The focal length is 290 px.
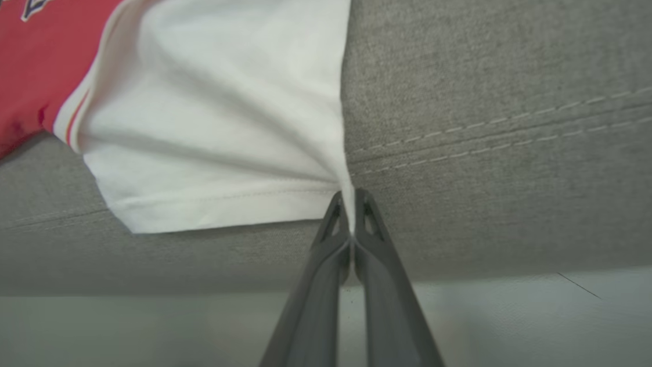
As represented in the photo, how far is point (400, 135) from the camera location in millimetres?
94

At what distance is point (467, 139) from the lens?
0.287 feet

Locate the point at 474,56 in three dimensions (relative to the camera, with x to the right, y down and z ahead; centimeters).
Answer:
(4.5, -3.9, 8.2)

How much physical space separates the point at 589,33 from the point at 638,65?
0.01m

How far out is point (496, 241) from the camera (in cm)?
10.6

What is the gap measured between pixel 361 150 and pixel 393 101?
0.02 meters

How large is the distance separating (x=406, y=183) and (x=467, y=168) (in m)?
0.02

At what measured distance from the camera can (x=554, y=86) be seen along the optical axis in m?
0.08

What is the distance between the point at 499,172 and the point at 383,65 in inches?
2.03

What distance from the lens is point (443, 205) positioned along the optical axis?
10.2 cm

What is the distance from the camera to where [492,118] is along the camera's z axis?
8.4 cm

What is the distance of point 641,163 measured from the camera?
77 mm

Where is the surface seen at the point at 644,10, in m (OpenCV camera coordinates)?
(0.085, -0.046, 0.066)

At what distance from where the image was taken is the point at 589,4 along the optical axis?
7.0 cm

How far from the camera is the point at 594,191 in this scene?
86 millimetres

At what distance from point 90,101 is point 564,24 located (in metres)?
0.17

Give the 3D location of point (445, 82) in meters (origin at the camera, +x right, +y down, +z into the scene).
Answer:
(0.037, -0.032, 0.086)

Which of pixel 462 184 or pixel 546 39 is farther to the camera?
pixel 462 184

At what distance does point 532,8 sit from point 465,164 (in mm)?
49
